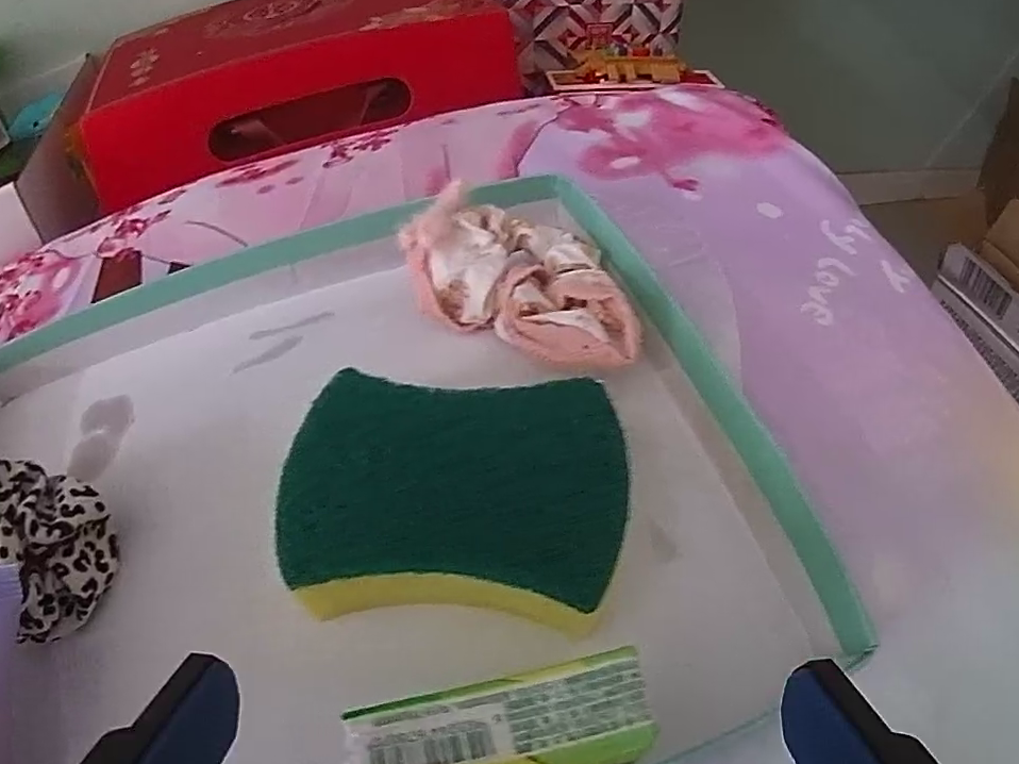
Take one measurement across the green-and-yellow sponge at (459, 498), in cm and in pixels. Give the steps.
Physical size ≈ 9.8 cm
Edges: (279, 487), (627, 510)
Apparent size = √((627 - 279)² + (510 - 487)²) = 349 px
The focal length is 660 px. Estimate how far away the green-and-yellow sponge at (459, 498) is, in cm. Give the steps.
Depth = focal length × physical size / apparent size = 660 × 9.8 / 349 = 18.5 cm
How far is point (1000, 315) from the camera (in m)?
0.380
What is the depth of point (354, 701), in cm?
17.5
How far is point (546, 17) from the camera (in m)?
0.472
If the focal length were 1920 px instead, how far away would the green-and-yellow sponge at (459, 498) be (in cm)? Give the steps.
Depth = focal length × physical size / apparent size = 1920 × 9.8 / 349 = 53.9 cm
